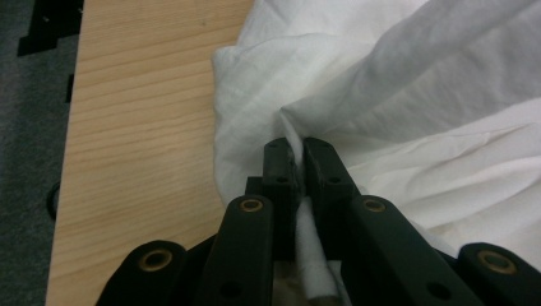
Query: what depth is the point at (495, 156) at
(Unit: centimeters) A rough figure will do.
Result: 10 cm
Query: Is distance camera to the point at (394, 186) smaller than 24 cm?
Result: yes
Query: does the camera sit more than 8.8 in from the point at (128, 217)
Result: no
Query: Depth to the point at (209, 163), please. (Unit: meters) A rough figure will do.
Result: 0.13 m
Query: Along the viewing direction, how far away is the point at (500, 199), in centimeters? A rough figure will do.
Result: 10 cm
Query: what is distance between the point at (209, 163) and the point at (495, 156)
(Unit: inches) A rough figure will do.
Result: 5 in
